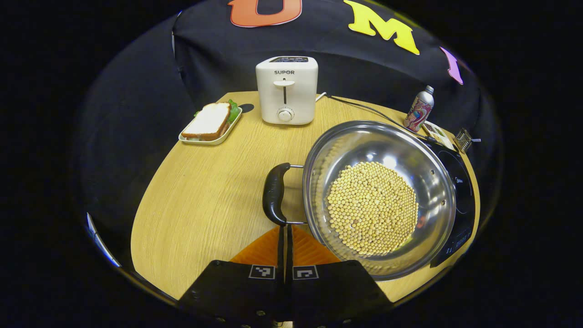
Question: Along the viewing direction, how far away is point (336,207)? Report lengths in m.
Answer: About 0.197 m from the camera.

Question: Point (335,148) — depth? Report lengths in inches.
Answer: It's about 8.3 in away.

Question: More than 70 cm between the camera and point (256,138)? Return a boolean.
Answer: false

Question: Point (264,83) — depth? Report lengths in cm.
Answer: 22.7 cm, roughly.

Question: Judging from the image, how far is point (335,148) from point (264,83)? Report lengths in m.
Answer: That's roughly 0.186 m.

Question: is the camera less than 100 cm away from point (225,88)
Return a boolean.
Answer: true

